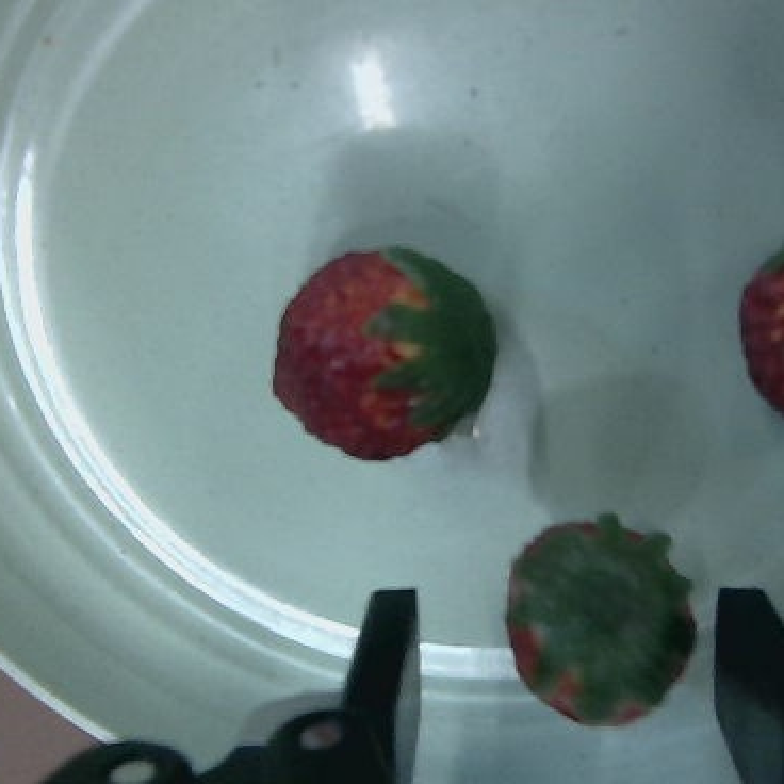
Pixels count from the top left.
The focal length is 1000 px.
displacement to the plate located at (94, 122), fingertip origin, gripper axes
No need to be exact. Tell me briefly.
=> About 70 millimeters left, 81 millimeters up and 1 millimeter back.
